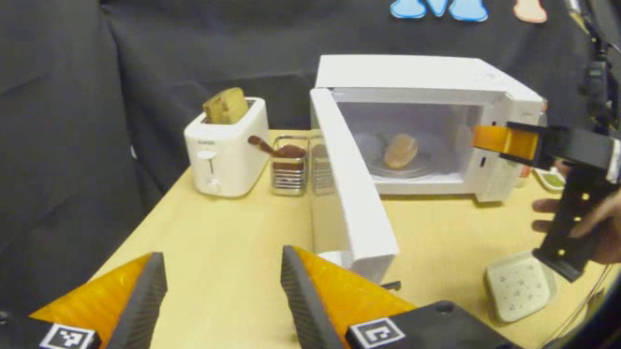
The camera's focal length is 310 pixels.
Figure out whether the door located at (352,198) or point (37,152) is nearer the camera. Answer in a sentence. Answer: Of point (37,152) and the door located at (352,198), the lower depth value goes to the door located at (352,198).
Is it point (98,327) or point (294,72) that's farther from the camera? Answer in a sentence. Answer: When point (98,327) and point (294,72) are compared by camera distance, the farther is point (294,72).
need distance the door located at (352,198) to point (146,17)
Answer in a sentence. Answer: The vector from the door located at (352,198) to point (146,17) has a length of 94.2 cm.
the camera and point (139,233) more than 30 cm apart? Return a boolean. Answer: true
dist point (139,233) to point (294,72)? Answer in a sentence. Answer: The 3D distance between point (139,233) and point (294,72) comes to 72.3 cm.
